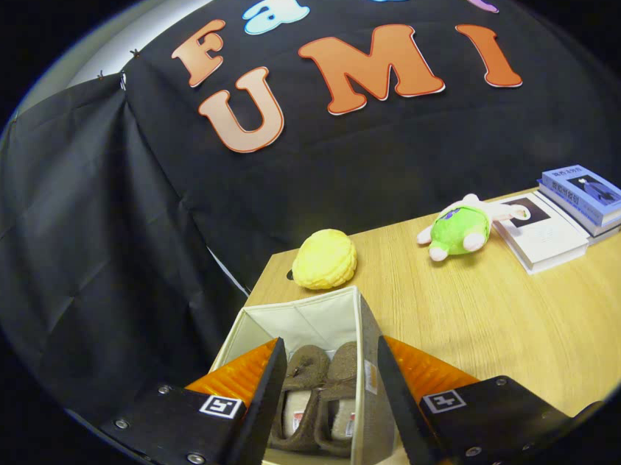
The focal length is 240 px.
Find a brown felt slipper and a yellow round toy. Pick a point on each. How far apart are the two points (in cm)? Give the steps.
Brown felt slipper: at (311, 360), depth: about 31.3 cm
Yellow round toy: at (324, 263), depth: about 49.5 cm
Difference in the image plane: about 15.0 cm
Depth difference = 49.5 - 31.3 = 18.2 cm
Total distance = sqrt(difference in the image plane^2 + depth difference^2) = sqrt(15.0^2 + 18.2^2) = 23.6 cm
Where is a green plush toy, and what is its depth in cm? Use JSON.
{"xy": [455, 235], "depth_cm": 40.0}
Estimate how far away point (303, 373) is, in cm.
29.1
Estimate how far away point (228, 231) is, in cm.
88.6
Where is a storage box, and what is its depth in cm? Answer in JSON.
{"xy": [327, 320], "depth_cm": 30.5}
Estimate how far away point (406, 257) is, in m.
0.521
